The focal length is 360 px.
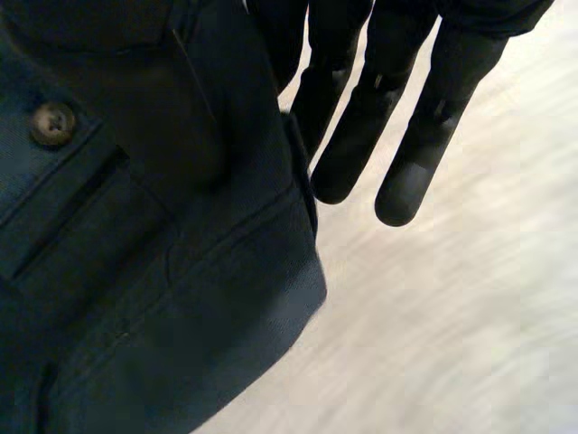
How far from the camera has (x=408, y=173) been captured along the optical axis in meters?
0.128

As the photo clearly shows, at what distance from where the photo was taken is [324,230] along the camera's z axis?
33.4 cm

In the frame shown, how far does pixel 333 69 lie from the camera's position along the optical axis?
0.134 meters
